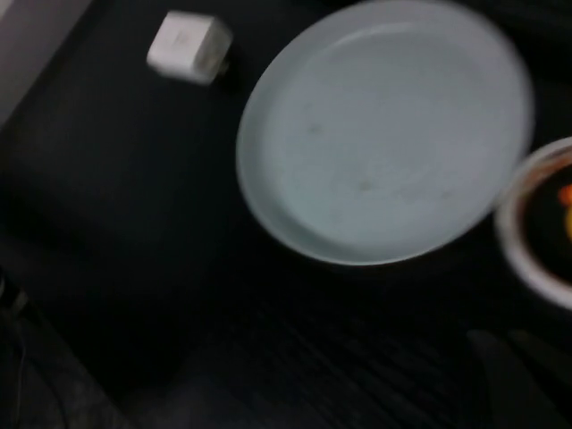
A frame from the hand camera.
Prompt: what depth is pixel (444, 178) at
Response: 33.6 cm from the camera.

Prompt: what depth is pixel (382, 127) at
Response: 36.6 cm from the camera.

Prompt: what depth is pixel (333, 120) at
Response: 38.3 cm from the camera.

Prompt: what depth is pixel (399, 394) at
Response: 30.7 cm from the camera.

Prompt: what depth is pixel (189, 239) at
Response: 40.5 cm from the camera.

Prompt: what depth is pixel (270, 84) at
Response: 41.6 cm from the camera.

